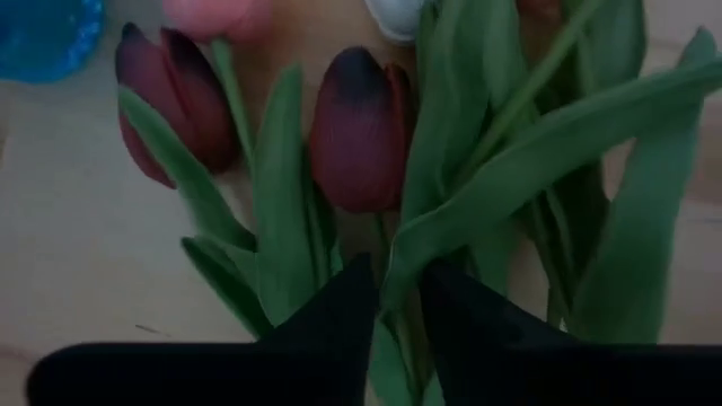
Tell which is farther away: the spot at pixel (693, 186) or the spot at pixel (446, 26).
the spot at pixel (693, 186)
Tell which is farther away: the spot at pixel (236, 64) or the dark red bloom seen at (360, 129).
the spot at pixel (236, 64)
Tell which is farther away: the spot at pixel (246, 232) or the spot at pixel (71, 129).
the spot at pixel (71, 129)
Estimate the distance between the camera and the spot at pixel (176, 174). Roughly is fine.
about 108 millimetres
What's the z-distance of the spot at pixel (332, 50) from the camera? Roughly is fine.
about 126 millimetres
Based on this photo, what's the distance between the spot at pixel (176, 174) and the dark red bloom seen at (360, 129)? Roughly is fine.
about 56 millimetres
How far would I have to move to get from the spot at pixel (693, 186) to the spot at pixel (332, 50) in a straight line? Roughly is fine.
about 128 millimetres
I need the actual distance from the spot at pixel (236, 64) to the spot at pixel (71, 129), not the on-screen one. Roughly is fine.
about 69 millimetres
